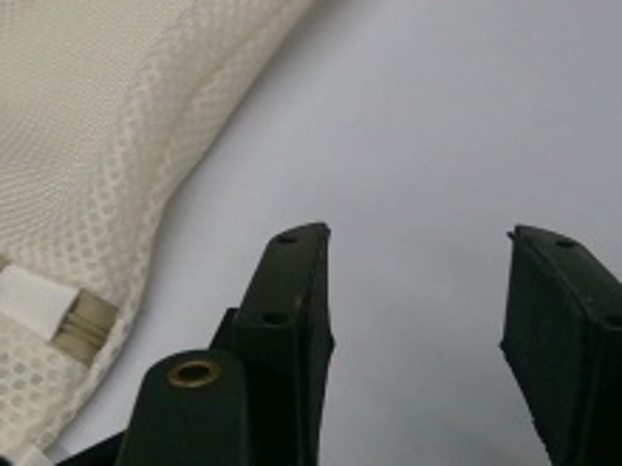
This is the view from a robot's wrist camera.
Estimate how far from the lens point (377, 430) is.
Around 142 mm.
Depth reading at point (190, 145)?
About 202 mm.
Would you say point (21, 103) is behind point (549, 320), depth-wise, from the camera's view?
Yes.
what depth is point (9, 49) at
Somewhere near 258 mm.
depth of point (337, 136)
Approximately 198 mm.
